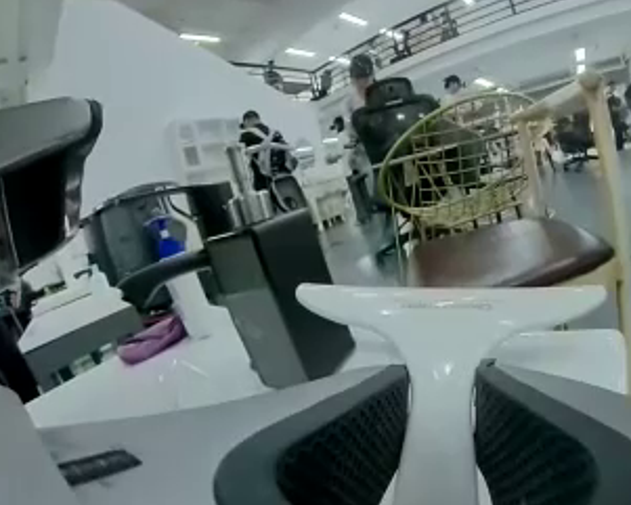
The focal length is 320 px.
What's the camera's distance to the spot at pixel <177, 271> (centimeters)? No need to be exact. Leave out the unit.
31
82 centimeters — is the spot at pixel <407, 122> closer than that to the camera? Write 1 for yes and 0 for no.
0
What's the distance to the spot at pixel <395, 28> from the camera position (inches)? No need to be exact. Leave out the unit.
222
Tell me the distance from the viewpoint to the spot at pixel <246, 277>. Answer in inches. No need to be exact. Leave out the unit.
10
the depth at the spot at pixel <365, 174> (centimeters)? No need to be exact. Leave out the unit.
207
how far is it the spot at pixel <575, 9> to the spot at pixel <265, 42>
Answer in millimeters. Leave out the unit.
7656
